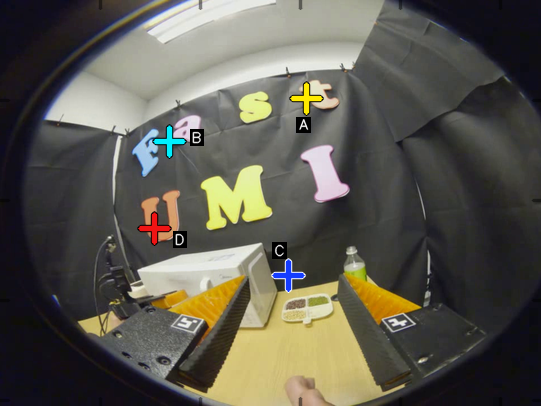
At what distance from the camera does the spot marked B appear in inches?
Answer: 38.6
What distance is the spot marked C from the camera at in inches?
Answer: 31.6
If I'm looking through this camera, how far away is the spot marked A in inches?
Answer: 34.3
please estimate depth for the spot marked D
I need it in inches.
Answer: 35.2
